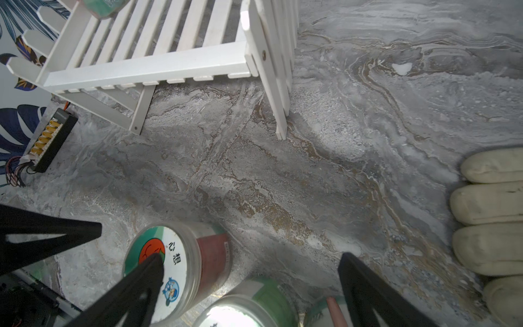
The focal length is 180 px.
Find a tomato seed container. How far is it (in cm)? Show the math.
Location: (191, 245)
Edges: (150, 225), (203, 299)
Apparent span = √((203 - 150)² + (299 - 225)²) = 91 px
Real span ≈ 8.8 cm
Distance from the camera = focal length · real span / apparent span = 180 · 8.8 / 91 = 17.4 cm
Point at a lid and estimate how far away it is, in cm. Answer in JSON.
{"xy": [157, 240], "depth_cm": 18.3}
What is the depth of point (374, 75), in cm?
25.5
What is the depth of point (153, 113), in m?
0.37
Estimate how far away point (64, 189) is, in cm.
37.9
